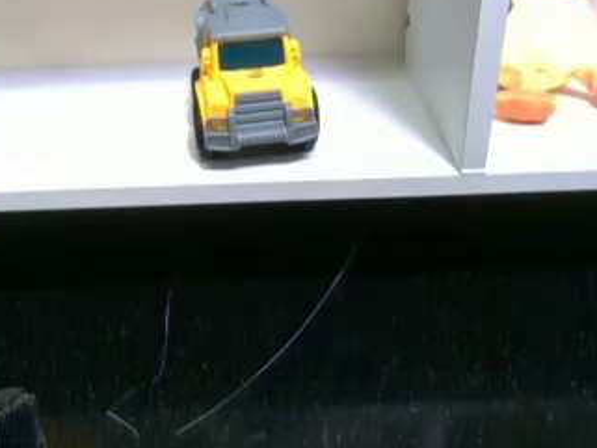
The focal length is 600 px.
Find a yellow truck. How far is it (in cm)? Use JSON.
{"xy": [255, 103], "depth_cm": 30.9}
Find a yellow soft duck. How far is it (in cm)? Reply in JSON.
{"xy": [549, 51], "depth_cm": 37.9}
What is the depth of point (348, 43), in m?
0.457
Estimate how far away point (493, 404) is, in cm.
30.5
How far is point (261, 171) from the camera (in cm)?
31.6
